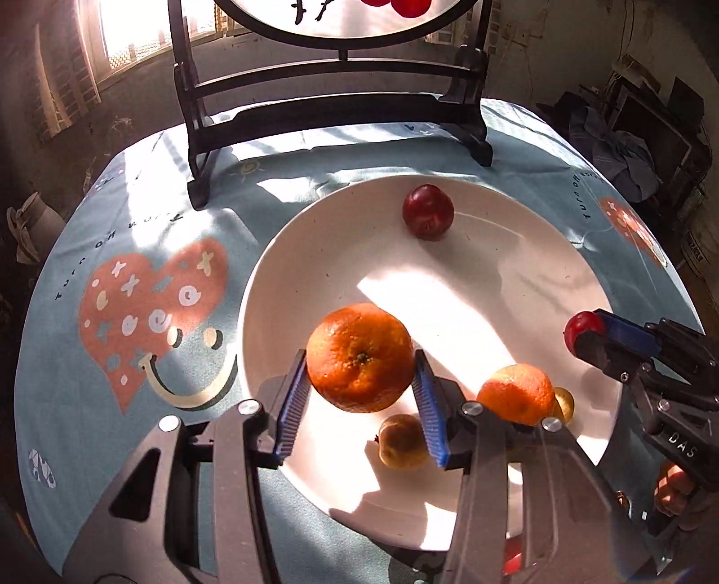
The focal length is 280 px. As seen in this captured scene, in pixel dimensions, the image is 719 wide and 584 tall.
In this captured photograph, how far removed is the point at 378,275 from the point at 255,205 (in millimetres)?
127

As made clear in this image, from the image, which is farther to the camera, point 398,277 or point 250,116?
point 250,116

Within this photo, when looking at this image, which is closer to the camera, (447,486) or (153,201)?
(447,486)

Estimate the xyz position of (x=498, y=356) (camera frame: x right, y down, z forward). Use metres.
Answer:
(0.090, 0.047, 0.159)

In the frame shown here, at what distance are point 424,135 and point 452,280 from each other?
258 mm

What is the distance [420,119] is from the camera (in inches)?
11.99

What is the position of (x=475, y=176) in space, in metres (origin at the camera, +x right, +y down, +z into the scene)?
(0.134, -0.126, 0.285)

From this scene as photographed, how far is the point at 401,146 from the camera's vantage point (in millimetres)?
309

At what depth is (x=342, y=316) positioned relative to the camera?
106 mm

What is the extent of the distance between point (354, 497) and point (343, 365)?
68mm

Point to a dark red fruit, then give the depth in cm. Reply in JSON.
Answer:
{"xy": [427, 210], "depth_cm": 19.0}

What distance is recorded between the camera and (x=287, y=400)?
8.4cm

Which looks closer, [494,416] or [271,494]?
[494,416]

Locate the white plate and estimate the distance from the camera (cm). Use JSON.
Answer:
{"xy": [516, 279], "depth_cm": 19.5}

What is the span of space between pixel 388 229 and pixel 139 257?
221mm

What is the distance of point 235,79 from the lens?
0.683 feet

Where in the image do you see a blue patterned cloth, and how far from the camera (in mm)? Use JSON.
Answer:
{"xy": [134, 292], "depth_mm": 169}

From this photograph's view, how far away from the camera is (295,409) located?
0.286 feet

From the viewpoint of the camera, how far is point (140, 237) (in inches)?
8.04

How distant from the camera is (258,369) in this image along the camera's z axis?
128mm
